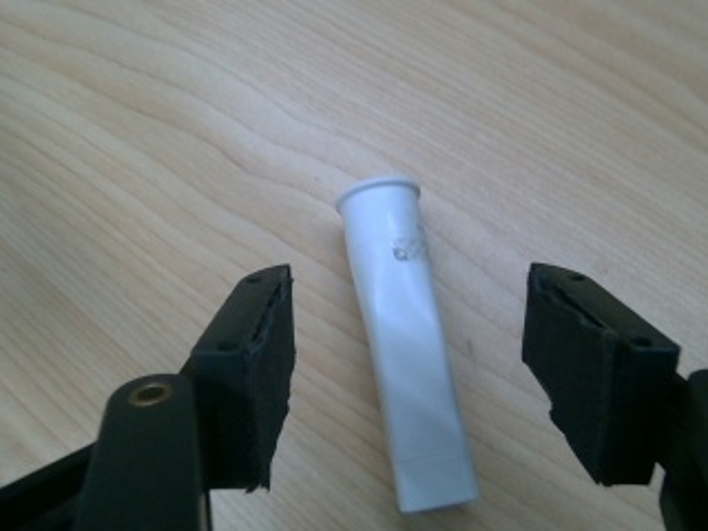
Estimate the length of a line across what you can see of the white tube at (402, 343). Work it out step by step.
True span ≈ 2.0 cm
Edges: (372, 350), (443, 336)
Span in pixels = √((443 - 372)² + (350 - 336)²) = 72 px
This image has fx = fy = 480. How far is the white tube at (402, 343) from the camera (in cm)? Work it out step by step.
Distance = focal length × true span / span in pixels = 480 × 2.0 / 72 = 13.3 cm
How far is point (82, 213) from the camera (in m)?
0.16
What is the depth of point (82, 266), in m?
0.16
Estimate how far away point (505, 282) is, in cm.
15.7
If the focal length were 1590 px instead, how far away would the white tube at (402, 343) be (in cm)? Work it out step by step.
Distance = focal length × true span / span in pixels = 1590 × 2.0 / 72 = 44.2 cm
